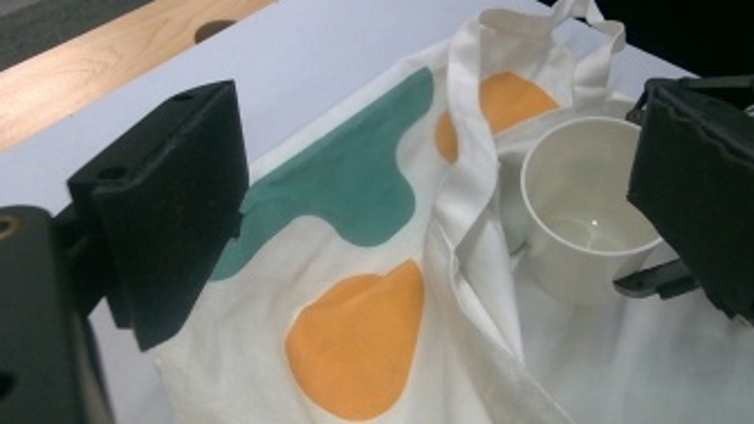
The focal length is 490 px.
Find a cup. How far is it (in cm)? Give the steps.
Location: (591, 151)
Opposite edges: (588, 117), (594, 303)
Span in the image = sqrt((594 - 588)^2 + (303 - 117)^2) = 186 px
Actual span: about 10.9 cm
Distance from the camera = focal length * actual span / span in the image = 490 * 10.9 / 186 = 28.7 cm
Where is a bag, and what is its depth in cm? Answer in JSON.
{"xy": [353, 326], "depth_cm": 25.9}
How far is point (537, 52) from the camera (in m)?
0.397
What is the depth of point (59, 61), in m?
0.397
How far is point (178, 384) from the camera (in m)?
0.196
